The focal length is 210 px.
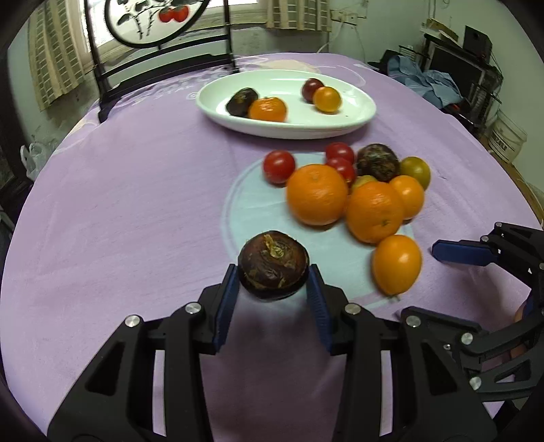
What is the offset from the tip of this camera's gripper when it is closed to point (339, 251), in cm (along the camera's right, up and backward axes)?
(4.8, 1.0, -1.2)

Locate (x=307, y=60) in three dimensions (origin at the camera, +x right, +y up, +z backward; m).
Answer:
(0.100, 0.435, -0.458)

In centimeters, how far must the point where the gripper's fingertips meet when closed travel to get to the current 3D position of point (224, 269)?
3.2

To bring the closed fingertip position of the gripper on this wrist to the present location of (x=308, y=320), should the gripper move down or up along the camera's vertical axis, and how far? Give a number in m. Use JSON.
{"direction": "down", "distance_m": 0.028}

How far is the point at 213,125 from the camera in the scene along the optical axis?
0.247m

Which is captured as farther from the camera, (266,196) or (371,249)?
(266,196)

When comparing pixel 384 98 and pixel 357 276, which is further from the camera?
pixel 384 98

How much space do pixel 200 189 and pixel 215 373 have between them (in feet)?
0.483

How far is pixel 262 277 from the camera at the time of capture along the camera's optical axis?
0.105 meters

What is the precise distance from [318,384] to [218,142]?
0.240 m

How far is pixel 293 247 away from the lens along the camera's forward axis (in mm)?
119

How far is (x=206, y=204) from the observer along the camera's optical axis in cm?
16.9

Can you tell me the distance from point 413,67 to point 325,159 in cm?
126.9

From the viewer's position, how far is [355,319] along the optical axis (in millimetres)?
70

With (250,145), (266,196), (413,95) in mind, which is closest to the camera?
(266,196)

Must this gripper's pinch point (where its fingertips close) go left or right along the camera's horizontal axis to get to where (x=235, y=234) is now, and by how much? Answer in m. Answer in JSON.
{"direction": "left", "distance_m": 0.027}

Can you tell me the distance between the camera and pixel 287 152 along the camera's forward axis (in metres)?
0.175

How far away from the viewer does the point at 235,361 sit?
3.84 inches

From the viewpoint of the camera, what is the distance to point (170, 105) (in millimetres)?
301

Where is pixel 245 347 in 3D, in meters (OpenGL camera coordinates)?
(-0.015, -0.076, -0.103)

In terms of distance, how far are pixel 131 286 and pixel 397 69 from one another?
4.513 feet

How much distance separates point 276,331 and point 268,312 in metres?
0.013

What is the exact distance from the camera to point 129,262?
0.133 m

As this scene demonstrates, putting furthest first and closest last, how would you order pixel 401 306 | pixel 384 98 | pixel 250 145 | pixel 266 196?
pixel 384 98
pixel 250 145
pixel 266 196
pixel 401 306

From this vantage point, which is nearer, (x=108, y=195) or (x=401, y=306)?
(x=401, y=306)

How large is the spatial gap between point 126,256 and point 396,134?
34.7 cm

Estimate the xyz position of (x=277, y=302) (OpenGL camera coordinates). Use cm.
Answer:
(0.4, -5.3, -12.1)
